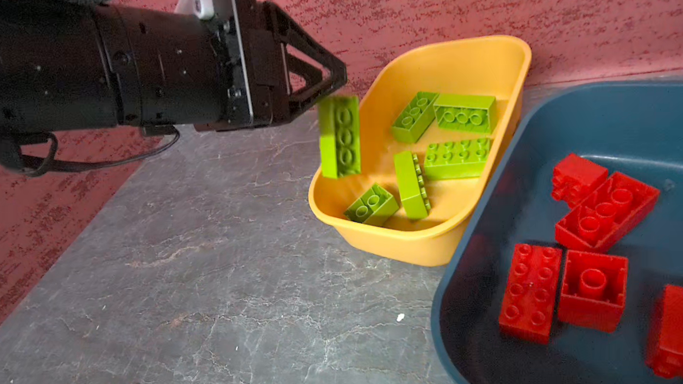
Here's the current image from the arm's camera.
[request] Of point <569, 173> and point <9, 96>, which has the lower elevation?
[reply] Of point <569, 173> and point <9, 96>, point <569, 173> is lower.
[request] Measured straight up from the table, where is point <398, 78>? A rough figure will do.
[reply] Relative to the table, the height of point <398, 78> is 5cm.
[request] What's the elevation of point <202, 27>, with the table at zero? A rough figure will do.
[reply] Relative to the table, the height of point <202, 27> is 21cm.
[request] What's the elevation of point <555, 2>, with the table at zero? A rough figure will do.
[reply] Relative to the table, the height of point <555, 2> is 7cm.
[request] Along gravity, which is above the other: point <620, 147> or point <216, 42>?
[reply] Of point <620, 147> and point <216, 42>, point <216, 42> is higher.
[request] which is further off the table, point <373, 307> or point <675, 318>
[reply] The one that's higher is point <675, 318>.
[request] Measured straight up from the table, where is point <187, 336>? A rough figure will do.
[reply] Measured up from the table, point <187, 336> is at 0cm.
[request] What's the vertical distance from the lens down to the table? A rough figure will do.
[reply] The lens's height over the table is 26cm.
